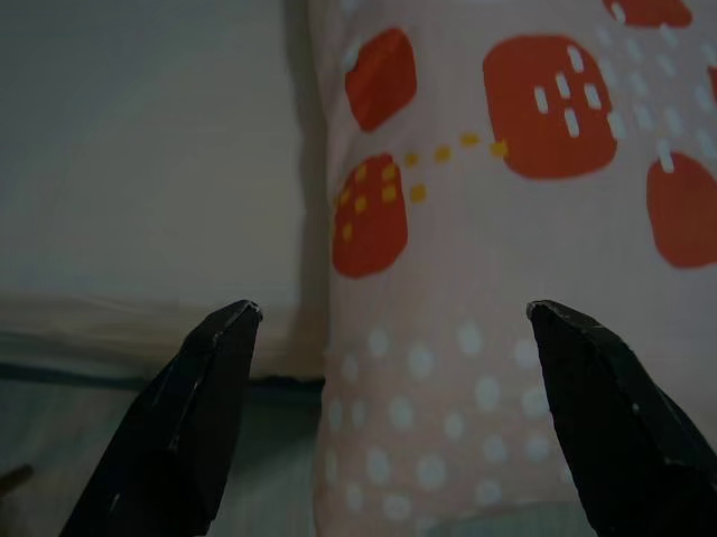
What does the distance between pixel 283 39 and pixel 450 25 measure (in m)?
0.245

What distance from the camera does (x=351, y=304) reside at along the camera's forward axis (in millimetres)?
240

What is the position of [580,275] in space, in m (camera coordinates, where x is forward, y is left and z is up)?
(0.204, -0.098, -0.004)

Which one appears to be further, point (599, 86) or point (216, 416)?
point (599, 86)

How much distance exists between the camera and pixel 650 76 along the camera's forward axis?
24.4cm

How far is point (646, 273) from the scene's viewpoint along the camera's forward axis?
0.203 meters

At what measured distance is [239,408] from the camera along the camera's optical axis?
9.6 cm

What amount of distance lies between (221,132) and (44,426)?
666mm

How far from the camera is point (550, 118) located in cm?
23.1

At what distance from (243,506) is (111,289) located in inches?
19.32

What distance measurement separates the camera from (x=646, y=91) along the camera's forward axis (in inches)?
9.42

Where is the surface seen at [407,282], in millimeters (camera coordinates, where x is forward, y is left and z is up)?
(222, -22, -8)

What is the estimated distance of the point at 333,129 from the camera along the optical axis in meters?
0.297

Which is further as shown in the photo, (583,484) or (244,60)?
(244,60)

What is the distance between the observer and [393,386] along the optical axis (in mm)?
212

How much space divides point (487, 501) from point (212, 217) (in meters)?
0.279

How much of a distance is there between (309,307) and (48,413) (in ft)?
2.261

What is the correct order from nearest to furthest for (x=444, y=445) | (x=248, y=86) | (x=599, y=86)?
(x=444, y=445)
(x=599, y=86)
(x=248, y=86)

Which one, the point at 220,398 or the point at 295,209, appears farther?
the point at 295,209

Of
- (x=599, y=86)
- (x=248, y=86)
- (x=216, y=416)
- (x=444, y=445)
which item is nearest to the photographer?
(x=216, y=416)

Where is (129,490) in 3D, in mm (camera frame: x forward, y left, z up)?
(61, 31, -30)

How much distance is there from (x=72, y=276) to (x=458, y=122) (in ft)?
1.010

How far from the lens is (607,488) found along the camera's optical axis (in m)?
0.076
